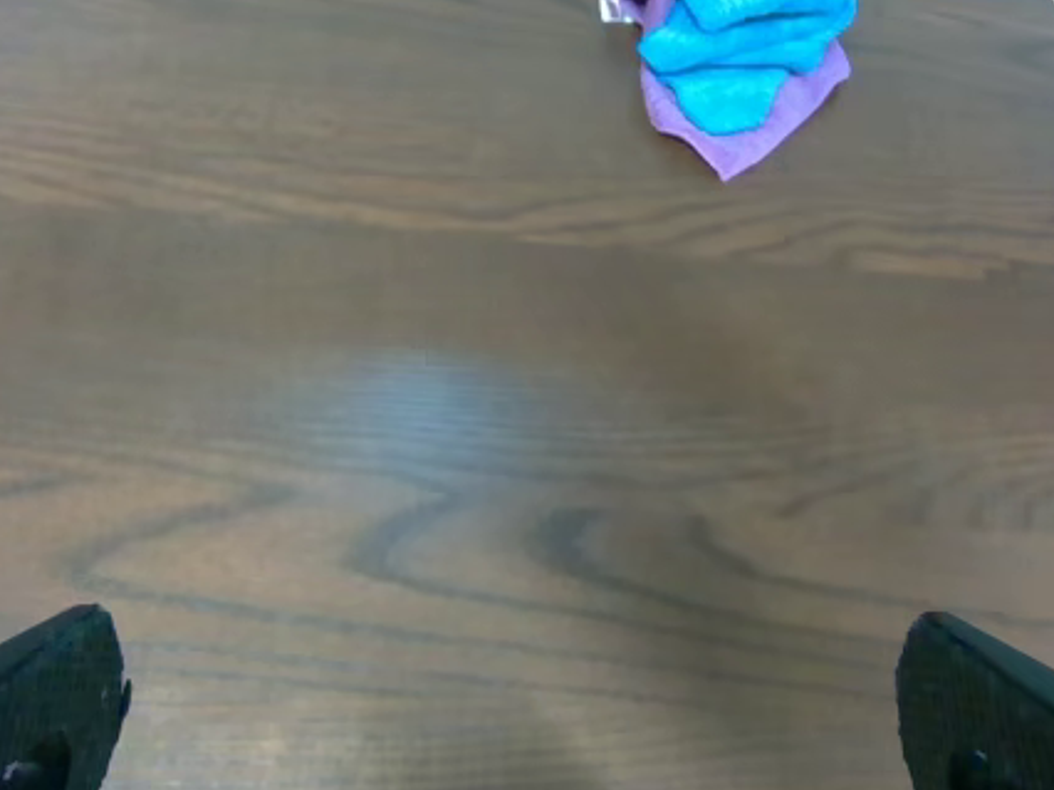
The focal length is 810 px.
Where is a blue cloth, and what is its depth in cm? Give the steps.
Pixel: (768, 3)
Edge pixels: (673, 7), (820, 59)
Span in the image = √((820 - 673)² + (59 - 7)²) = 156 px
Physical span ≈ 12.0 cm
Depth = focal length · physical span / span in the image = 810 · 12.0 / 156 = 62.3 cm
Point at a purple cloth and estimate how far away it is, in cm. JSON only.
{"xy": [741, 149], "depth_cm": 57.1}
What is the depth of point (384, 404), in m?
0.45
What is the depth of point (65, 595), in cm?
37.7
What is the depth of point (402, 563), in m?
0.40
